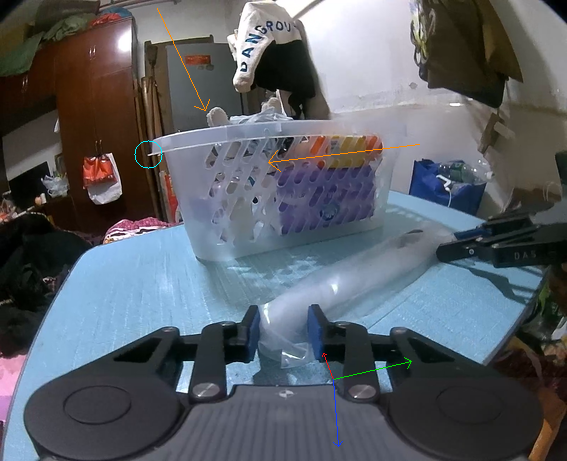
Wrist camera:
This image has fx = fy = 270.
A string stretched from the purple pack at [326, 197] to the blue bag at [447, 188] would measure 59.4 centimetres.
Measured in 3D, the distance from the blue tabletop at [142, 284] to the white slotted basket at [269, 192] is 15.5 centimetres.
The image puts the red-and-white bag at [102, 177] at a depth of 182.0 centimetres.
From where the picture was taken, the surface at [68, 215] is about 184.2 centimetres away.
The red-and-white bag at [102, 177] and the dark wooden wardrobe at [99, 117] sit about 56.2 centimetres from each other.
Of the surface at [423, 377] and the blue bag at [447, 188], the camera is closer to the surface at [423, 377].
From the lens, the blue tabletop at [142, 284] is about 23.3 centimetres away.
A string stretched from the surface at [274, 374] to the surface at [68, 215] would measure 267.2 centimetres.
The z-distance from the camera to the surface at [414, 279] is 20.7 centimetres.
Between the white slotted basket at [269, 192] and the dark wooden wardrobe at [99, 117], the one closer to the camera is the white slotted basket.
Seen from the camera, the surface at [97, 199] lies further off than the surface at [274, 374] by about 174.3 centimetres.
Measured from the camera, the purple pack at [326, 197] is 27.1 centimetres away.
